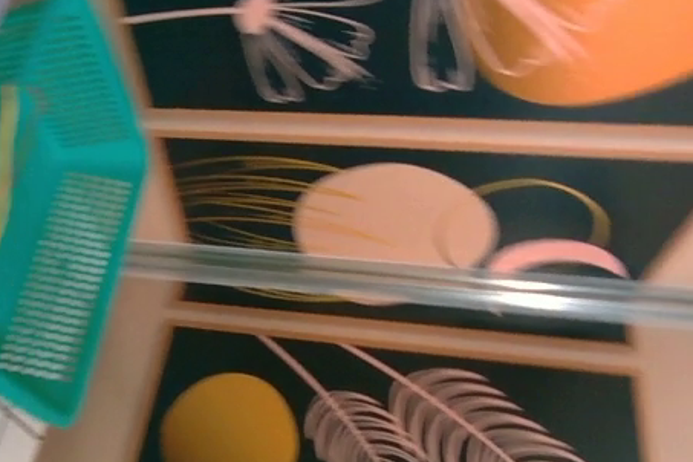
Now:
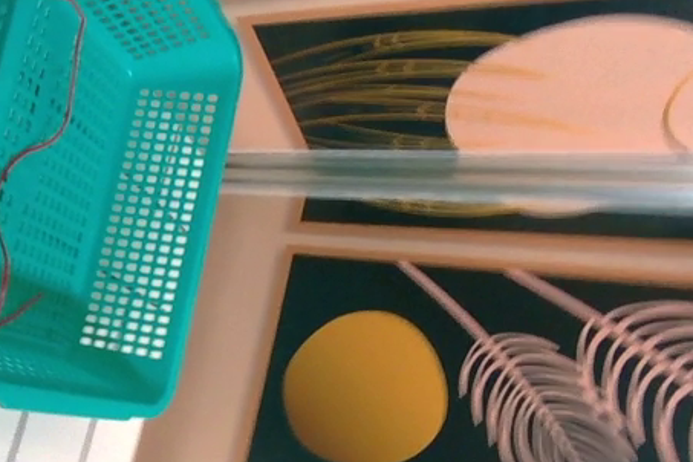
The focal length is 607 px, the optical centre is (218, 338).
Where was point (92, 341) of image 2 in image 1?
[6, 367]
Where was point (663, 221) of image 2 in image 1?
[443, 312]
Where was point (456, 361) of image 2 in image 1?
[302, 411]
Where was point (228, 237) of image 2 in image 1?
[116, 309]
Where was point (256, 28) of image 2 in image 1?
[162, 139]
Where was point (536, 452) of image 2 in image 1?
out of view
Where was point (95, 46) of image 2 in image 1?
[35, 132]
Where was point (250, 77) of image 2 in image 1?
[152, 176]
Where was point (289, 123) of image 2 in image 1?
[179, 219]
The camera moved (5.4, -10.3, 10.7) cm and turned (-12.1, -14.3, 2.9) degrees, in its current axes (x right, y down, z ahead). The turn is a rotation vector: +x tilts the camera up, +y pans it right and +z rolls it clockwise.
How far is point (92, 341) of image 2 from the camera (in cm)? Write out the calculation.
Same point in image 1: (6, 367)
Lens distortion: small
Without the rotation = (6, 367) rotated by (12.1, 14.3, -2.9) degrees = (163, 246)
Parallax in y = 246 - 341 = -95 px
Pixels from centre = 246 - 338 = -92 px
Depth = (focal length * move down - pixels from centre * move ahead) / parallax = (607 * (-10.3) - (-92) * 10.7) / (-95) = (-6252.1 - (-984.4)) / (-95) = -5267.7 / (-95) = 55.4 cm
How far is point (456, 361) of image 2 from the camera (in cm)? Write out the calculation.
Same point in image 1: (302, 411)
Lens distortion: small
Without the rotation = (302, 411) rotated by (12.1, 14.3, -2.9) degrees = (466, 274)
Parallax in y = 274 - 361 = -87 px
Pixels from centre = 274 - 338 = -64 px
Depth = (focal length * move down - pixels from centre * move ahead) / parallax = (607 * (-10.3) - (-64) * 10.7) / (-87) = (-6252.1 - (-684.8)) / (-87) = -5567.3 / (-87) = 64.0 cm
